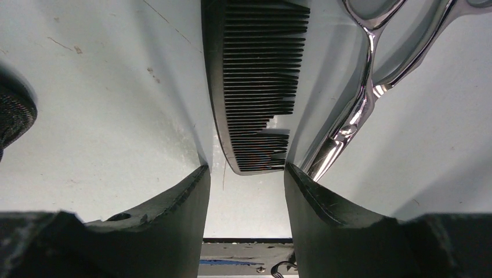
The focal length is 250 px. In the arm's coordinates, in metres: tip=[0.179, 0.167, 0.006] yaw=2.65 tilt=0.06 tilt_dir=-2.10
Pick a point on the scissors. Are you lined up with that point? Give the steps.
Scissors: at (311, 165)
Going straight down, the gripper lands at: (247, 168)
Gap right in the image ≈ 0.038 m
Gap up in the image ≈ 0.002 m
Image right, in the arm's axes = (cos(yaw), sin(yaw)) = (cos(2.65), sin(2.65)) = (-0.882, 0.472)
Image up, in the arm's axes = (-sin(yaw), cos(yaw)) = (-0.472, -0.882)
Move = gap right · image right + gap up · image up = 0.038 · (-0.882, 0.472) + 0.002 · (-0.472, -0.882) = (-0.034, 0.016) m
New position = tip + move = (0.179, 0.167) + (-0.034, 0.016) = (0.145, 0.183) m
Distance to move = √((-0.034)² + 0.016²) = 0.038 m
Lined up (within 0.02 m)? 0.038 ≥ 0.02, so no
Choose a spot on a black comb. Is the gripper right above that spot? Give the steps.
Black comb: at (253, 28)
Going straight down, the gripper lands at: (247, 168)
Gap right in the image ≈ 0.003 m
Gap up in the image ≈ 0.086 m
Image right, in the arm's axes = (cos(yaw), sin(yaw)) = (cos(2.65), sin(2.65)) = (-0.882, 0.472)
Image up, in the arm's axes = (-sin(yaw), cos(yaw)) = (-0.472, -0.882)
Move = gap right · image right + gap up · image up = 0.003 · (-0.882, 0.472) + 0.086 · (-0.472, -0.882) = (-0.043, -0.074) m
New position = tip + move = (0.179, 0.167) + (-0.043, -0.074) = (0.136, 0.093) m
Distance to move = √((-0.043)² + (-0.074)²) = 0.086 m
Lined up (within 0.02 m)? 0.086 ≥ 0.02, so no
